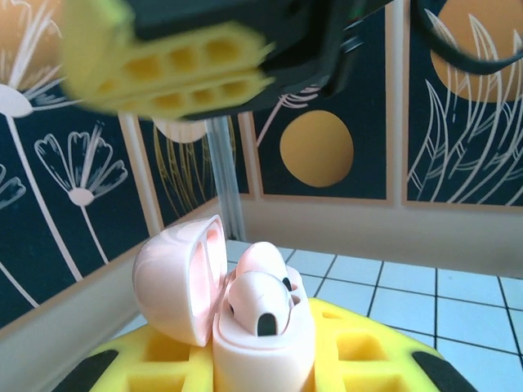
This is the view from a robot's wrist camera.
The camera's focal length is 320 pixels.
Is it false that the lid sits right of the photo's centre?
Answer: yes
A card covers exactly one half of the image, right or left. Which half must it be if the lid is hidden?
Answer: left
